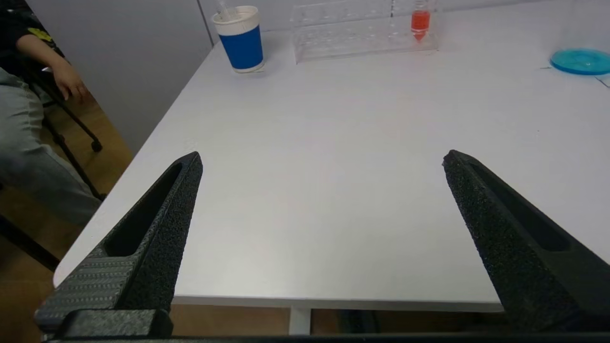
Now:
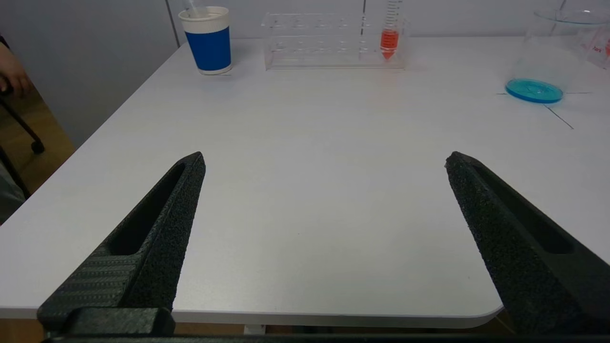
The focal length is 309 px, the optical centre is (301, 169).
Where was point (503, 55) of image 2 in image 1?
[550, 23]
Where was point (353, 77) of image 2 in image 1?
[384, 64]
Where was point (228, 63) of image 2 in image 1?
[261, 59]
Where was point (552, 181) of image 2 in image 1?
[599, 162]
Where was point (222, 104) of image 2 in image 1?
[257, 101]
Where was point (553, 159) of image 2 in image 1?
[601, 138]
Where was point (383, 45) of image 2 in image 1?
[414, 26]
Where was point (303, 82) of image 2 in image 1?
[333, 73]
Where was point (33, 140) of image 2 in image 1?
[92, 140]
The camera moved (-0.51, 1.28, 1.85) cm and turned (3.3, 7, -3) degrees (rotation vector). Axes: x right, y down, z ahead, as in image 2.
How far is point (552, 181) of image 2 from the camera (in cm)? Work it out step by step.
Match in image 1: (599, 162)
Lens distortion: small
Corrected for the turn = (599, 162) rotated by (-3.3, -7, 3) degrees = (533, 193)
Disparity in x = 533 − 552 = -19 px
Pixels from centre = 533 − 301 = 232 px
Depth = (focal length × move right − pixels from centre × move ahead) / disparity = (309 × (-0.51) − 232 × 1.85) / (-19) = (-157.59 − 429.2) / (-19) = -586.79 / (-19) = 30.9 cm
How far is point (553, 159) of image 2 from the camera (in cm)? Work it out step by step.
Match in image 1: (601, 138)
Lens distortion: small
Corrected for the turn = (601, 138) rotated by (-3.3, -7, 3) degrees = (535, 171)
Disparity in x = 535 − 553 = -18 px
Pixels from centre = 535 − 301 = 234 px
Depth = (focal length × move right − pixels from centre × move ahead) / disparity = (309 × (-0.51) − 234 × 1.85) / (-18) = (-157.59 − 432.9) / (-18) = -590.49 / (-18) = 32.8 cm
